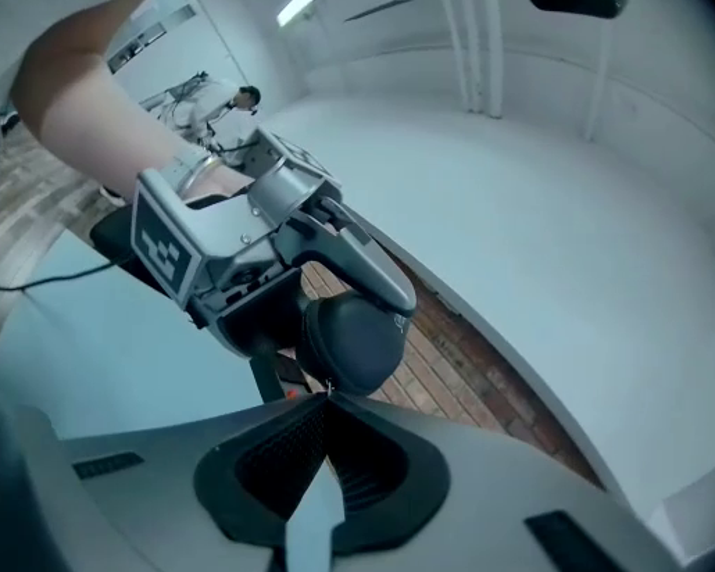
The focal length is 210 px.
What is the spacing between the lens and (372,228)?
3.112 feet

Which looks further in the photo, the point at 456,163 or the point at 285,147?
the point at 456,163

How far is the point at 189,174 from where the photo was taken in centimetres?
8.8

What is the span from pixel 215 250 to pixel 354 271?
3.28 inches

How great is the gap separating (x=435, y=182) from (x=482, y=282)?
59.8 centimetres

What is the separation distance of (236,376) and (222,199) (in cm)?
60.3

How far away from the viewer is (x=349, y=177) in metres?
1.20

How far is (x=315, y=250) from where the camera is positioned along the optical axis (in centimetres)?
13.7

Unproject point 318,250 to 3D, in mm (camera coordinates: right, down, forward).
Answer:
(-26, -24, 137)

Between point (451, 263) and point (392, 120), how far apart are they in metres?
1.56

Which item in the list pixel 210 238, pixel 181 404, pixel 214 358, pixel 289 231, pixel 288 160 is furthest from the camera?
pixel 214 358

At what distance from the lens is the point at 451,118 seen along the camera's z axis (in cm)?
135.8

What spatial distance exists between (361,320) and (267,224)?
3.14 inches

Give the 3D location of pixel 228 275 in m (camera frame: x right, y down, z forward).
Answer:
(-0.064, -0.006, 0.093)

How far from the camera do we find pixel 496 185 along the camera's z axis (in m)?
0.89

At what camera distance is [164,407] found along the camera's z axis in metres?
0.28

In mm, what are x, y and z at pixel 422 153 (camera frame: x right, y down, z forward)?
(410, -800, 1157)

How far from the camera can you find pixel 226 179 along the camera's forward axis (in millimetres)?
104

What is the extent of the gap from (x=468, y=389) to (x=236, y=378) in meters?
0.72

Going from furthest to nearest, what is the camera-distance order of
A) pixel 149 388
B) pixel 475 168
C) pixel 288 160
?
pixel 475 168, pixel 149 388, pixel 288 160

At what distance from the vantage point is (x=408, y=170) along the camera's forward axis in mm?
1094

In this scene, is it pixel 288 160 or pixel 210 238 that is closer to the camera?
pixel 210 238

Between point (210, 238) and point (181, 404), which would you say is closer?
point (210, 238)
